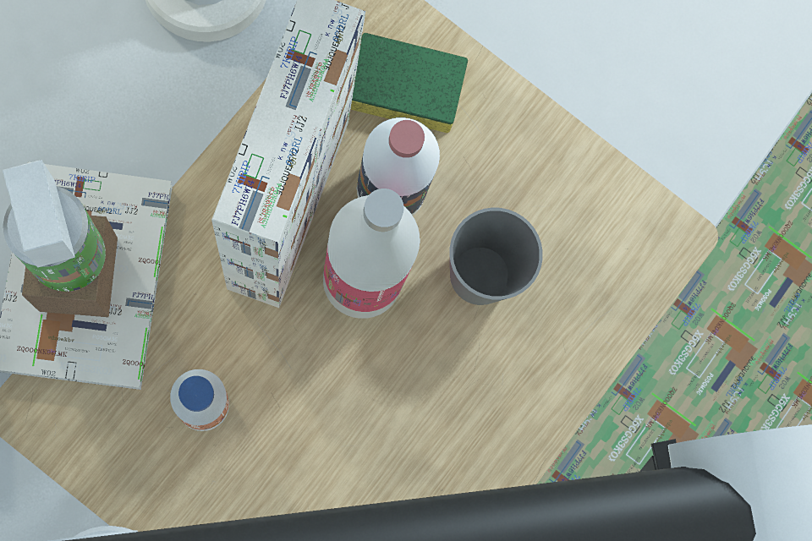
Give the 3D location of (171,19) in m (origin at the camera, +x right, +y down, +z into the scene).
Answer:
(-0.225, -0.241, 1.373)

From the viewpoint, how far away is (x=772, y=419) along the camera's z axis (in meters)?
2.209

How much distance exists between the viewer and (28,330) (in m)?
1.321

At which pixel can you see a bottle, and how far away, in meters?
(370,254), 1.151 meters

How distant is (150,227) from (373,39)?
28.0 centimetres

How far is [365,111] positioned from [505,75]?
0.480ft

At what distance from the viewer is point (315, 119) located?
1.088 m

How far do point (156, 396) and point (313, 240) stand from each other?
210mm

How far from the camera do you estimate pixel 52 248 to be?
1.072 meters

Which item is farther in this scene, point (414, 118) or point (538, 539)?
point (414, 118)

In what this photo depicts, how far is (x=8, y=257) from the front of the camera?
1351 mm

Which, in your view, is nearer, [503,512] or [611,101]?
[503,512]

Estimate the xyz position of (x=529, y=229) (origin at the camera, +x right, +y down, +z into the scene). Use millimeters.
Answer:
(111, -37, 1292)

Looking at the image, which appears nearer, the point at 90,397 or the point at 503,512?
the point at 503,512

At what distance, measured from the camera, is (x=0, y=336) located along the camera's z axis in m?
1.318

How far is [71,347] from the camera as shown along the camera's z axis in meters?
1.322

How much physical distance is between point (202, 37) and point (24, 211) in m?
0.386

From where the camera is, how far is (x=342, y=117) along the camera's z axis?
1280mm
